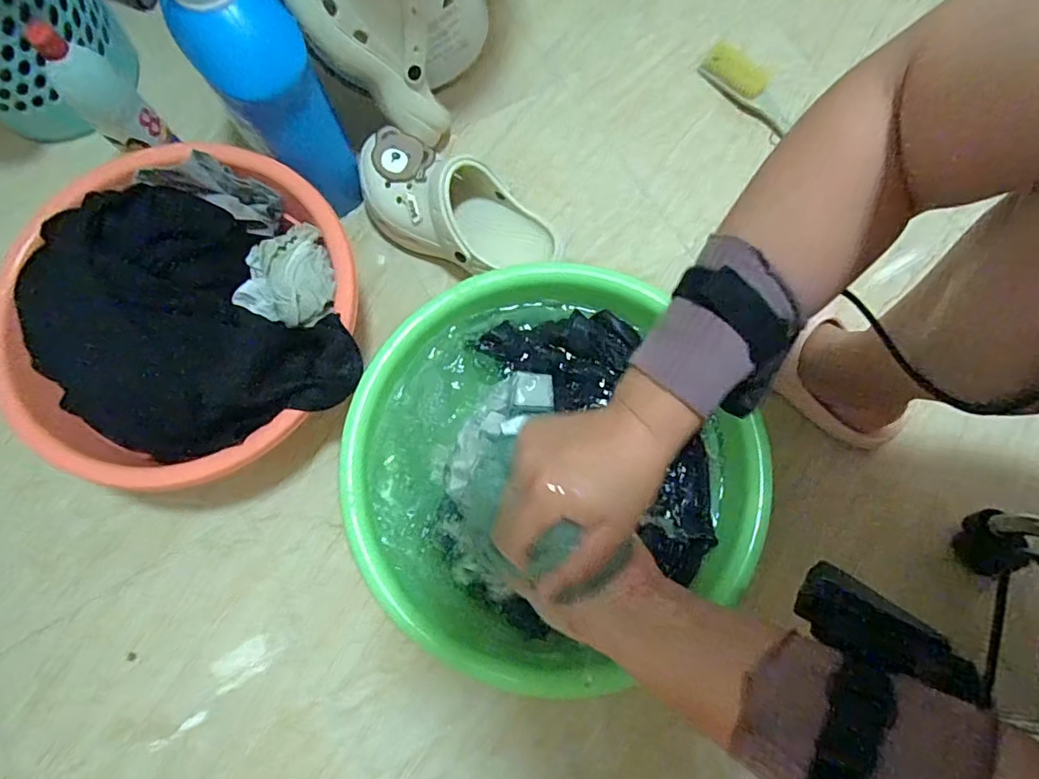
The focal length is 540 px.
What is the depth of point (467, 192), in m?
0.57
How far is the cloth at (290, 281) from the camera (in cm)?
52.9
